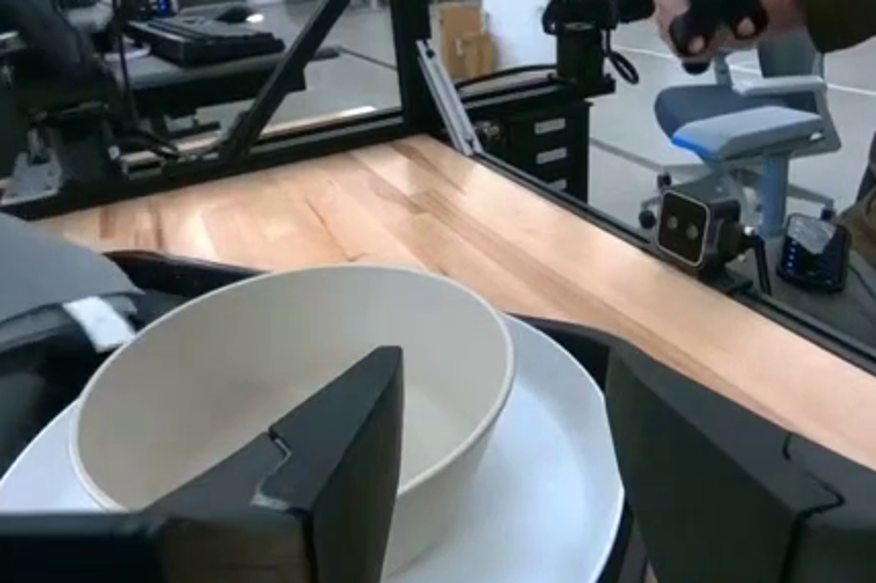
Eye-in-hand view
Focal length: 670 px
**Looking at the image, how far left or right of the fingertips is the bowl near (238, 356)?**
Left by 11.1 cm.

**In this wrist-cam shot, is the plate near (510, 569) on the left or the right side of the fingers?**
Right.

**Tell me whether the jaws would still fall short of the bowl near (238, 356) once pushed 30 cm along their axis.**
No.

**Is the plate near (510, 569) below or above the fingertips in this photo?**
Below.

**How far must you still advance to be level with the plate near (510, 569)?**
Roughly 10.1 cm.

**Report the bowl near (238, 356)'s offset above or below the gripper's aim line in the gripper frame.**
Down by 9.8 cm.

